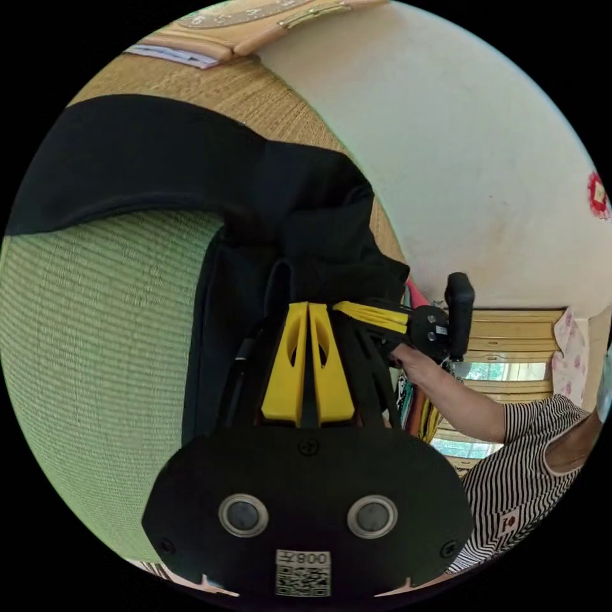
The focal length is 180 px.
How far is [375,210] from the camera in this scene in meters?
0.468

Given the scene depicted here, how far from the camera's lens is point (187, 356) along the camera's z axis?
146 mm

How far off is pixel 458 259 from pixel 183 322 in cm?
104.4

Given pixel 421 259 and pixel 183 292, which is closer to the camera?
pixel 183 292

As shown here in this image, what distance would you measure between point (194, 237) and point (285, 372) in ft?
0.511

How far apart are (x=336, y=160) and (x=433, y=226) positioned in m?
0.563

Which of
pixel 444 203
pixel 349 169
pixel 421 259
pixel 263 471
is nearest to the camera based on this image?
pixel 263 471

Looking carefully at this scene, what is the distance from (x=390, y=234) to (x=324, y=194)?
47.6cm

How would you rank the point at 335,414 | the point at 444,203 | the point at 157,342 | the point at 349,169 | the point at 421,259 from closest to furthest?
the point at 335,414 → the point at 157,342 → the point at 349,169 → the point at 444,203 → the point at 421,259

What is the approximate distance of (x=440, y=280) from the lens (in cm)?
94.2

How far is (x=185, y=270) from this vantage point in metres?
0.142

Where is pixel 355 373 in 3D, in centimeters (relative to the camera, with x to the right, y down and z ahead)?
(2.1, 2.7, 7.6)

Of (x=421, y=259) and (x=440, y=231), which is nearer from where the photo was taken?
(x=440, y=231)

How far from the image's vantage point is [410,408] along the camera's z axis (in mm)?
735

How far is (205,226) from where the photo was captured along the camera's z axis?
0.150 metres

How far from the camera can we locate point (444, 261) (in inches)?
28.97

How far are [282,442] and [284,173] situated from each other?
0.253 metres

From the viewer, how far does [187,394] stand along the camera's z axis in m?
0.142

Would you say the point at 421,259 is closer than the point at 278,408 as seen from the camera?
No

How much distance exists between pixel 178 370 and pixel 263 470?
0.148m

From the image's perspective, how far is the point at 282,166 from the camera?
7.09 inches

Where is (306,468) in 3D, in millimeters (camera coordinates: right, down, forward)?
(0, 46, 41)

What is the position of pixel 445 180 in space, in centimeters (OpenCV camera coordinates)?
(38.8, -37.5, 33.3)
